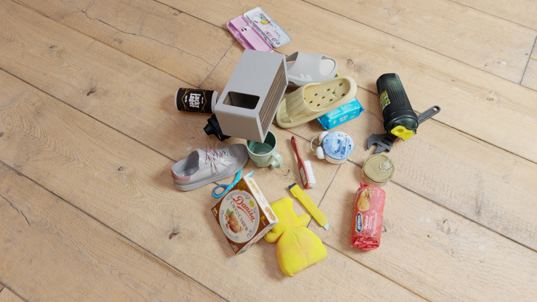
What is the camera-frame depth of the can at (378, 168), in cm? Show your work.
Edge pixels: (378, 153), (378, 186)
Real span parallel to the image plane ≈ 9.2 cm
Apparent span = 186 − 153 = 33 px
Focal length ≈ 380 px
Distance from the camera = focal length × real span / apparent span = 380 × 9.2 / 33 = 105.9 cm
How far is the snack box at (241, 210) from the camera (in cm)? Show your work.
Edge pixels: (228, 190), (259, 240)
Real span parallel to the image plane ≈ 15.0 cm
Apparent span = √((259 − 228)² + (240 − 190)²) = 59 px
Distance from the camera = focal length × real span / apparent span = 380 × 15.0 / 59 = 96.6 cm
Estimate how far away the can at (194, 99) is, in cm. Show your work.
Edge pixels: (174, 97), (217, 101)
Real span parallel to the image plane ≈ 13.2 cm
Apparent span = √((217 − 174)² + (101 − 97)²) = 43 px
Distance from the camera = focal length × real span / apparent span = 380 × 13.2 / 43 = 116.7 cm
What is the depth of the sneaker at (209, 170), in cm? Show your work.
Edge pixels: (172, 177), (247, 150)
Real span parallel to the image plane ≈ 22.3 cm
Apparent span = √((247 − 172)² + (177 − 150)²) = 80 px
Distance from the camera = focal length × real span / apparent span = 380 × 22.3 / 80 = 105.9 cm
